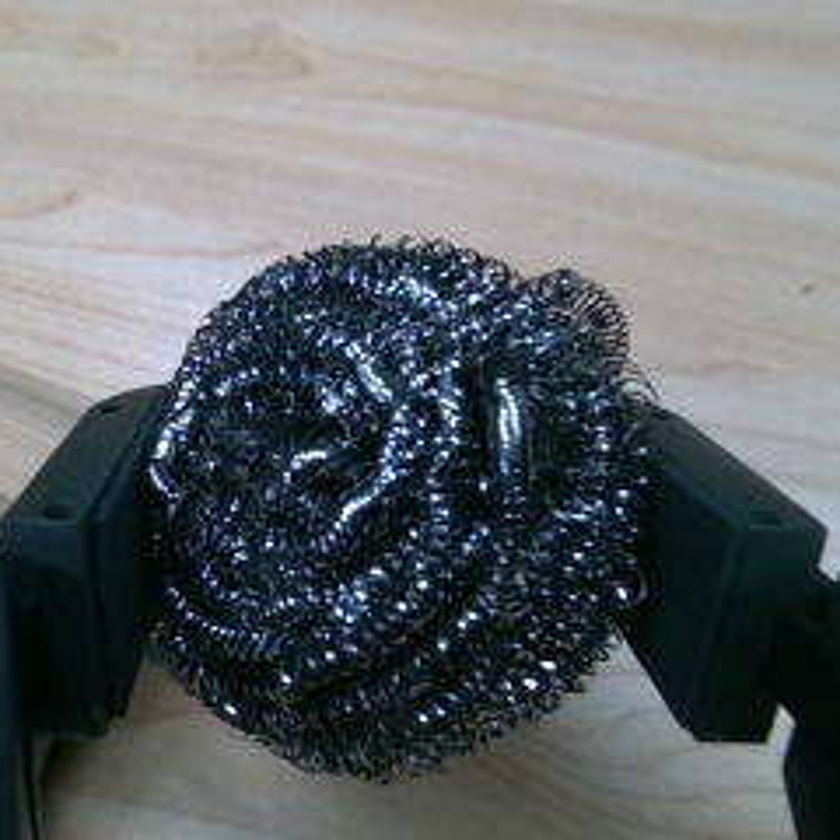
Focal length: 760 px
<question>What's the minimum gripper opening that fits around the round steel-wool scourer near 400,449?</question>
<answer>5.2cm</answer>
